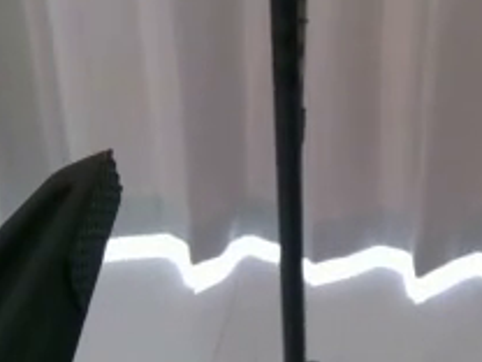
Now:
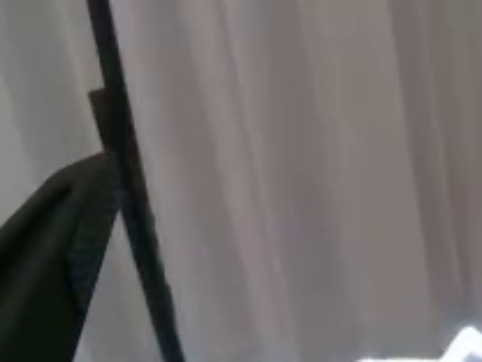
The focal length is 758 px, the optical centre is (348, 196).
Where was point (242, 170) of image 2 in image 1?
[406, 14]
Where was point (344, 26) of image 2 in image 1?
out of view
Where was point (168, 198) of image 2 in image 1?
[317, 27]
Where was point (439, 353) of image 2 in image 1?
out of view
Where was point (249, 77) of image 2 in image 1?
out of view
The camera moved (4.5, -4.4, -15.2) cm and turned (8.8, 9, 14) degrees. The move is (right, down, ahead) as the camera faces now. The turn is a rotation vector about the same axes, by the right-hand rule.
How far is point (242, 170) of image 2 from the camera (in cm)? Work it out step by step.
Same point in image 1: (406, 14)
Lens distortion: small
Without the rotation = (406, 14) rotated by (-8.8, -9, -14) degrees = (257, 138)
Parallax in y = 138 - 170 = -32 px
Pixels from centre = 138 - 196 = -58 px
Depth = (focal length · move down - pixels from centre · move ahead) / parallax = (758 · (-4.4) - (-58) · (-15.2)) / (-32) = (-3335.2 - 881.6) / (-32) = -4216.8 / (-32) = 131.8 cm
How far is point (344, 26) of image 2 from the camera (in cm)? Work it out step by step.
Same point in image 1: out of view, so can't triangulate
Depth by eye ≈ 129.4 cm
